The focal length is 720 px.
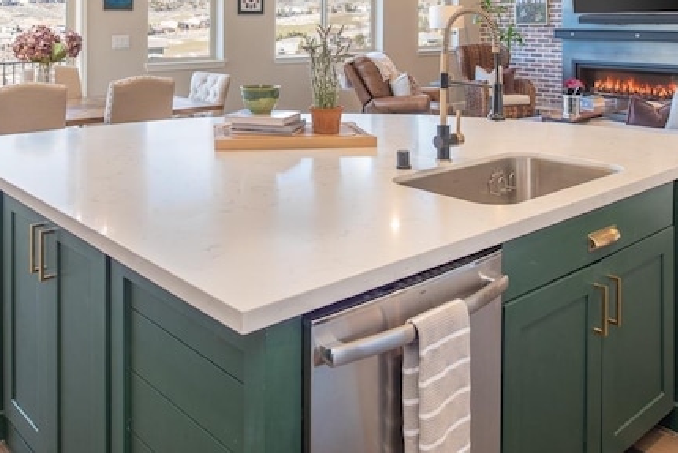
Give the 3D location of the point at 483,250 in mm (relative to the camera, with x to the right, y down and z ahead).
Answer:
(303, 49, 1557)

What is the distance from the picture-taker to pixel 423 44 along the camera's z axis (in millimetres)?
9800

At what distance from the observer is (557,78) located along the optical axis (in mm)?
9914

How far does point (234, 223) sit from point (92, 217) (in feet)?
1.06

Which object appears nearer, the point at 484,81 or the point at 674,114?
the point at 674,114

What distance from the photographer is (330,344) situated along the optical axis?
4.05 ft

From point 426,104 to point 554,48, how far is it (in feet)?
11.1

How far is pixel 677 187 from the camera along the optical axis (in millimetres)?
2282

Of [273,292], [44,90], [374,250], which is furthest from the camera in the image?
[44,90]

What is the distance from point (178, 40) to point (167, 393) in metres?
6.43

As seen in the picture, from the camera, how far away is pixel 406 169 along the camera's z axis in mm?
2136

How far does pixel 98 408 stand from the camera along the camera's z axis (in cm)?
162

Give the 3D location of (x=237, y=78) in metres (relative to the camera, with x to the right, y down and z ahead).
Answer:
(-1.11, -1.62, 7.78)

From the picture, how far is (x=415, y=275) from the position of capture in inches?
55.5

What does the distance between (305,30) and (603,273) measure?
7047 millimetres

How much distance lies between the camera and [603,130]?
2.93m

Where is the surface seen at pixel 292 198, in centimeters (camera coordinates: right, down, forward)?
(-12, -7, 180)

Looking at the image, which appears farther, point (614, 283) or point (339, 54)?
point (339, 54)

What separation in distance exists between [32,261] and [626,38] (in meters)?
8.52

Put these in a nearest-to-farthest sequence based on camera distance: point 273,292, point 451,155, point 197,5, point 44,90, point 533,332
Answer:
point 273,292
point 533,332
point 451,155
point 44,90
point 197,5

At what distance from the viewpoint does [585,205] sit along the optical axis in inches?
72.2

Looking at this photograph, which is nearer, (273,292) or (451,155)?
(273,292)

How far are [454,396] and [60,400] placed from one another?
3.37ft
